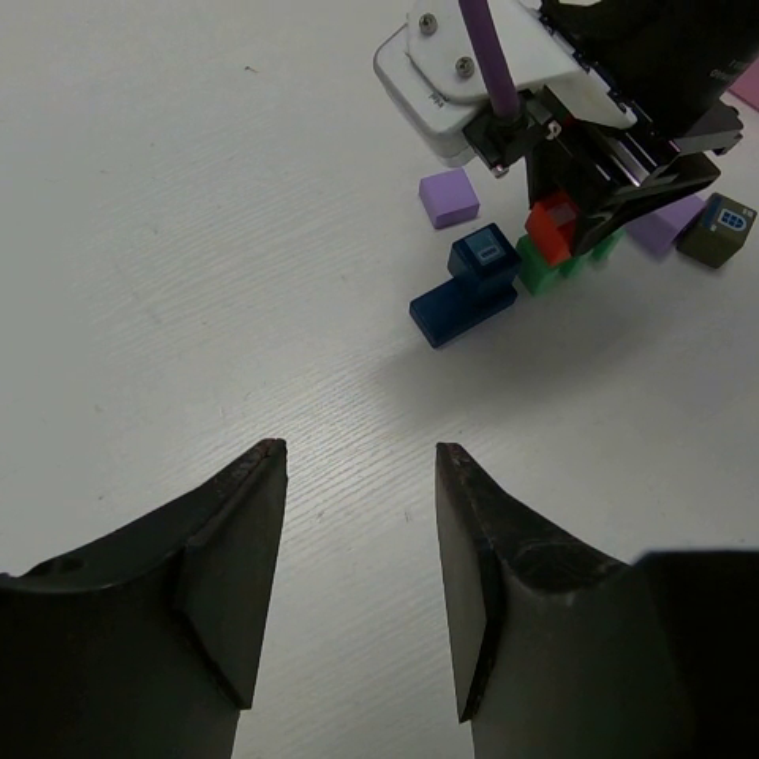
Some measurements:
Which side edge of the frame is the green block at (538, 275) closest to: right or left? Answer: Right
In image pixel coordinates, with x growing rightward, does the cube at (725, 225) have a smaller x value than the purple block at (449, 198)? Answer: No
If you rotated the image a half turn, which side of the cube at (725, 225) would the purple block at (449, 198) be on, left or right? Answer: Right
